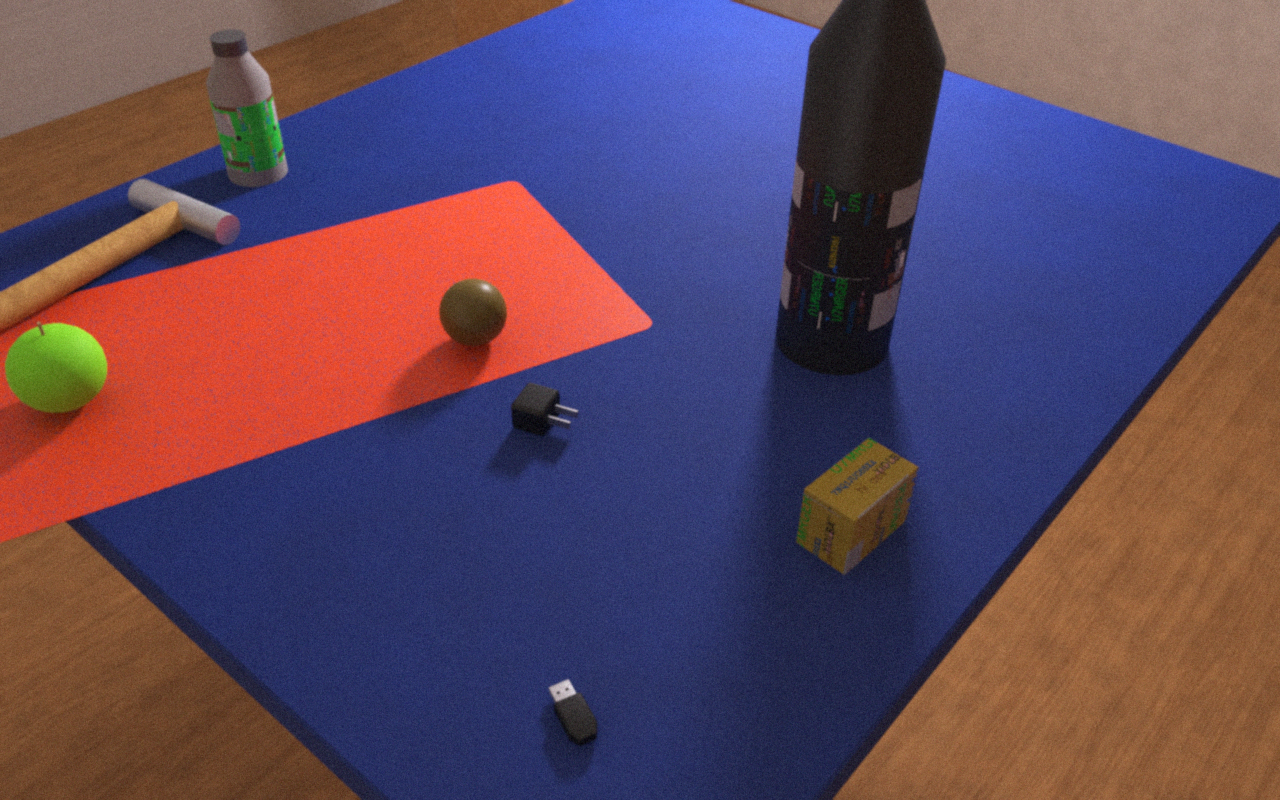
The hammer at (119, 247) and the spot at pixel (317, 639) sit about 45.1 cm from each other.
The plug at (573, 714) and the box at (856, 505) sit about 20.8 cm from each other.
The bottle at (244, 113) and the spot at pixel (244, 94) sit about 1.8 cm from each other.
